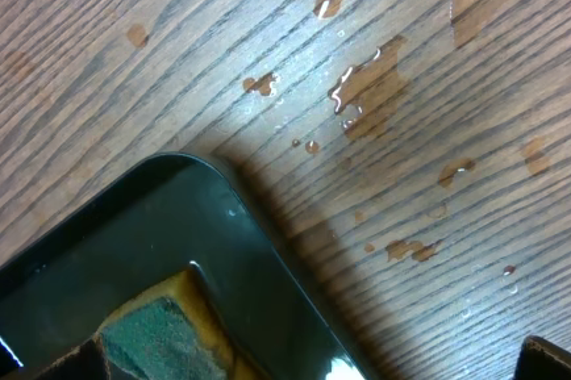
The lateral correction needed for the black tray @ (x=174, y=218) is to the left.
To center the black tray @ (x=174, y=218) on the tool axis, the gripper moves 6.8 cm to the left and 2.4 cm down.
